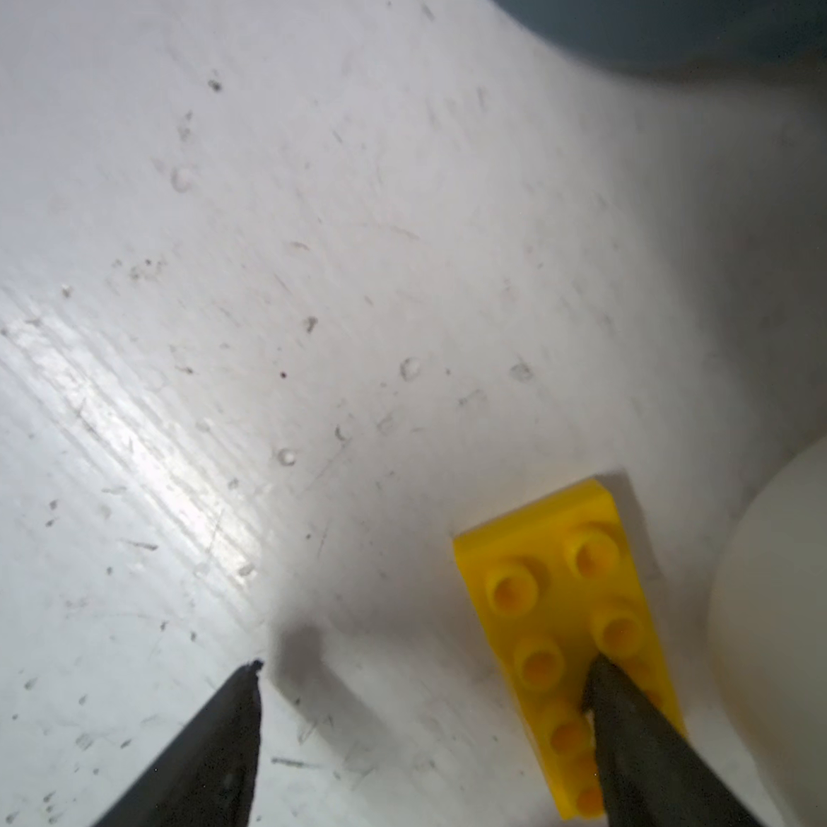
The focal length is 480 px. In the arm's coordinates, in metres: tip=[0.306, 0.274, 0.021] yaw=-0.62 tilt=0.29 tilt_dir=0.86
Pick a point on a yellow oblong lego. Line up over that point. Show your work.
Yellow oblong lego: pixel (560, 609)
Spot straight below the gripper: (423, 655)
Error right in the picture ≈ 0.026 m
Error up in the picture ≈ 0.016 m
Picture right, in the arm's axes = (cos(yaw), sin(yaw)) = (cos(-0.62), sin(-0.62)) = (0.814, -0.581)
Picture up, in the arm's axes = (-sin(yaw), cos(yaw)) = (0.581, 0.814)
Move = error right × picture right + error up × picture up = 0.026 × (0.814, -0.581) + 0.016 × (0.581, 0.814) = (0.030, -0.002) m
Target = tip + move = (0.306, 0.274) + (0.030, -0.002) = (0.336, 0.272) m
Distance to move = √(0.030² + (-0.002)²) = 0.030 m
Lined up before the move (within 0.02 m)? 0.030 ≥ 0.02, so no
